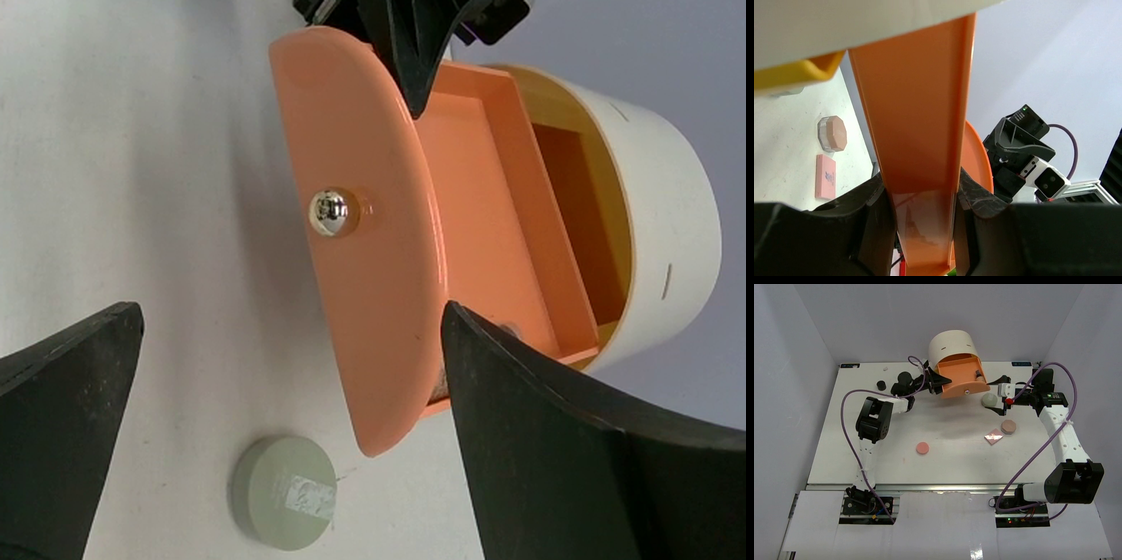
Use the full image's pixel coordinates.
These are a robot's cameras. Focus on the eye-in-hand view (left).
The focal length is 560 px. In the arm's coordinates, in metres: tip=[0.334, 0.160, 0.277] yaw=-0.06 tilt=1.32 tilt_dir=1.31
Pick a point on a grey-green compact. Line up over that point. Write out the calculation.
Grey-green compact: at (286, 493)
Spot straight below the gripper: (41, 399)
Error right in the image ≈ 0.161 m
Error up in the image ≈ -0.053 m
Image right, in the arm's axes = (cos(yaw), sin(yaw)) = (cos(-0.06), sin(-0.06)) = (0.998, -0.060)
Image up, in the arm's axes = (-sin(yaw), cos(yaw)) = (0.060, 0.998)
Move = error right · image right + error up · image up = 0.161 · (0.998, -0.060) + (-0.053) · (0.060, 0.998) = (0.157, -0.063) m
Target = tip + move = (0.334, 0.160) + (0.157, -0.063) = (0.491, 0.097) m
Length of the move = √(0.157² + (-0.063)²) = 0.169 m
Lined up to begin with (within 0.02 m)? 0.169 ≥ 0.02, so no
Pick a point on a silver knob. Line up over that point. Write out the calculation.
Silver knob: at (330, 208)
Spot straight below the gripper: (41, 399)
Error right in the image ≈ 0.061 m
Error up in the image ≈ 0.072 m
Image right, in the arm's axes = (cos(yaw), sin(yaw)) = (cos(-0.06), sin(-0.06)) = (0.998, -0.060)
Image up, in the arm's axes = (-sin(yaw), cos(yaw)) = (0.060, 0.998)
Move = error right · image right + error up · image up = 0.061 · (0.998, -0.060) + 0.072 · (0.060, 0.998) = (0.065, 0.068) m
Target = tip + move = (0.334, 0.160) + (0.065, 0.068) = (0.399, 0.228) m
Length of the move = √(0.065² + 0.068²) = 0.094 m
Lined up to begin with (within 0.02 m)? 0.094 ≥ 0.02, so no
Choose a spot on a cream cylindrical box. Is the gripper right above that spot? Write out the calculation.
Cream cylindrical box: at (657, 234)
Spot straight below the gripper: (41, 399)
Error right in the image ≈ 0.266 m
Error up in the image ≈ 0.095 m
Image right, in the arm's axes = (cos(yaw), sin(yaw)) = (cos(-0.06), sin(-0.06)) = (0.998, -0.060)
Image up, in the arm's axes = (-sin(yaw), cos(yaw)) = (0.060, 0.998)
Move = error right · image right + error up · image up = 0.266 · (0.998, -0.060) + 0.095 · (0.060, 0.998) = (0.271, 0.079) m
Target = tip + move = (0.334, 0.160) + (0.271, 0.079) = (0.605, 0.239) m
Length of the move = √(0.271² + 0.079²) = 0.282 m
Lined up (within 0.02 m)? 0.282 ≥ 0.02, so no
